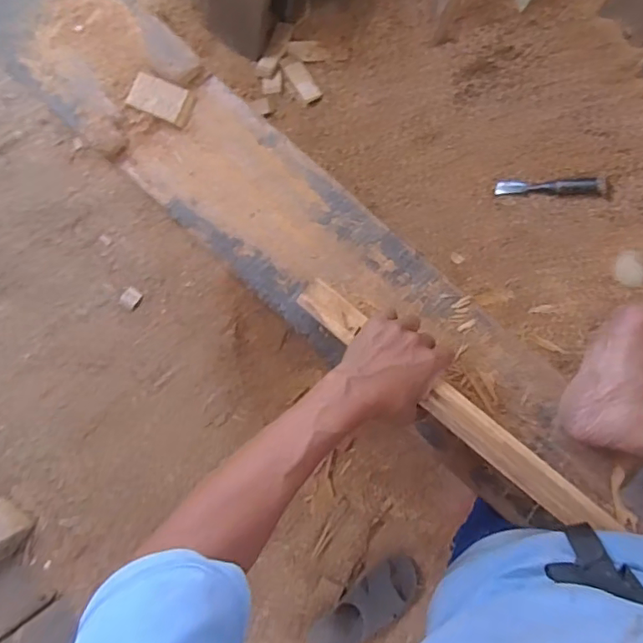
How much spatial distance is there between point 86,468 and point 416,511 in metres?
0.814

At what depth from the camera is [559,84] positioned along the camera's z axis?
101.5 cm

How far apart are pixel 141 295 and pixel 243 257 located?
2.743ft

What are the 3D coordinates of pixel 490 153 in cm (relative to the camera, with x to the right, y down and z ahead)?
(37.2, -37.0, 110.7)

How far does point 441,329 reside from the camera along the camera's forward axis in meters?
0.664

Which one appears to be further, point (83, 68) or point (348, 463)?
point (348, 463)

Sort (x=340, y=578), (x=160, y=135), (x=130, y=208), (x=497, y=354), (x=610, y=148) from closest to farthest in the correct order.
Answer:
(x=497, y=354) < (x=160, y=135) < (x=610, y=148) < (x=340, y=578) < (x=130, y=208)

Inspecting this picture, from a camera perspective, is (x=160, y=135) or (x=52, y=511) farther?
(x=52, y=511)

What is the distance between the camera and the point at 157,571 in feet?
1.289

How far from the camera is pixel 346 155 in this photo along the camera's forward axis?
1211mm

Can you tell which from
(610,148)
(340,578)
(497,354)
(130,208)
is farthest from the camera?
(130,208)

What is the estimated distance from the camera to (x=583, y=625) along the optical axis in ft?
1.179

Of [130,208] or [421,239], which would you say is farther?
[130,208]

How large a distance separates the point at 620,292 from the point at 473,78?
0.550m

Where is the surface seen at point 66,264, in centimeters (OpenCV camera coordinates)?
(-66.9, -15.8, 148.6)

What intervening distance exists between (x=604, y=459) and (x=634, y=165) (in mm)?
645

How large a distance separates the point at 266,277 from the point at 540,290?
0.628 m

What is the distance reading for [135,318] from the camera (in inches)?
57.22

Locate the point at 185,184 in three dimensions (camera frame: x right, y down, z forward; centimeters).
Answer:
(-17.9, -18.3, 71.3)

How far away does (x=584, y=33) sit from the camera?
930 millimetres

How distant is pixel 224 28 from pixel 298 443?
124.7 centimetres

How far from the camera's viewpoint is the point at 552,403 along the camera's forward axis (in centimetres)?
64.0

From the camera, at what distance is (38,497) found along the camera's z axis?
1423 mm
